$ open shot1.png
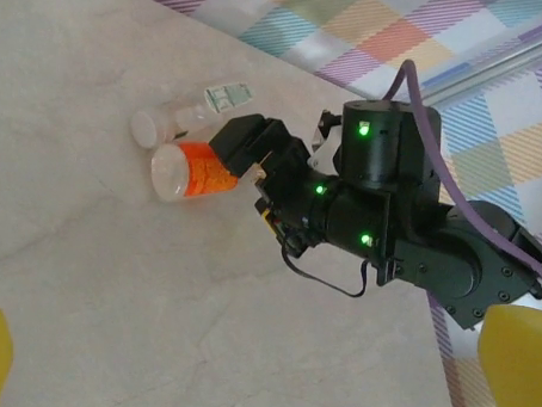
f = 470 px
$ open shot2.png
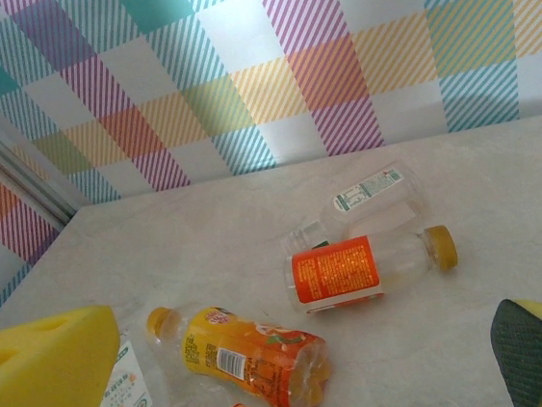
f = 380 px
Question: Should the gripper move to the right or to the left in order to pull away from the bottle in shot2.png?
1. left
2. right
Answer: 1

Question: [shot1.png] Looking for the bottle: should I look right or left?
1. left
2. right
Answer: 1

